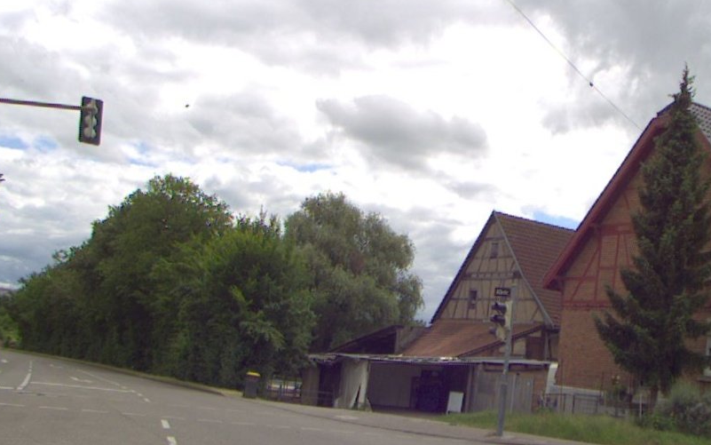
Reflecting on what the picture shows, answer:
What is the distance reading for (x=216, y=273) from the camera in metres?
38.3

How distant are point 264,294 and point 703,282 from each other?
1964 cm

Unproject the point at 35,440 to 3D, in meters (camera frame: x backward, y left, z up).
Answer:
(-11.22, 4.06, -2.68)

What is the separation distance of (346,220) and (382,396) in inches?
1572

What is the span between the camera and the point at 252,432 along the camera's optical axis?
16.2m

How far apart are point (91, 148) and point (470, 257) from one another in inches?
1319

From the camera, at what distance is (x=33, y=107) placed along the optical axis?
1998cm

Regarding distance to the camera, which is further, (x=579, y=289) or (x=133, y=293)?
(x=133, y=293)

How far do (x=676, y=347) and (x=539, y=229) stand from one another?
27.5 m

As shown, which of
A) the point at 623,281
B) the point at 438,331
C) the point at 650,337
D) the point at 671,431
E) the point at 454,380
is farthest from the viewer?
the point at 438,331

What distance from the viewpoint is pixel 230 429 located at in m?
16.2

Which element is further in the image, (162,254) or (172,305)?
(162,254)

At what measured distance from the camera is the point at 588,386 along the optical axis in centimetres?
3081

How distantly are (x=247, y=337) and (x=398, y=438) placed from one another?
742 inches

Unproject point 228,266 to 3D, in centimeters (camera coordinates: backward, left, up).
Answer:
(-3761, 532, -181)

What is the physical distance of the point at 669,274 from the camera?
79.9 ft

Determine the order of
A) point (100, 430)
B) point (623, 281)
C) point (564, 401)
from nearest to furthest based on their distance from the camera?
1. point (100, 430)
2. point (623, 281)
3. point (564, 401)

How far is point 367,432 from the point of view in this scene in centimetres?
1998

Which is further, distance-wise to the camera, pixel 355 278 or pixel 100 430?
pixel 355 278

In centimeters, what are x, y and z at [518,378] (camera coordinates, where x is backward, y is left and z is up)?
(-3978, -761, -691)

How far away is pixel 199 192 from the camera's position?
195ft

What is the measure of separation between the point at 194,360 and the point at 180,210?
1867 centimetres

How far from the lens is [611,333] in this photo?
25.0 metres
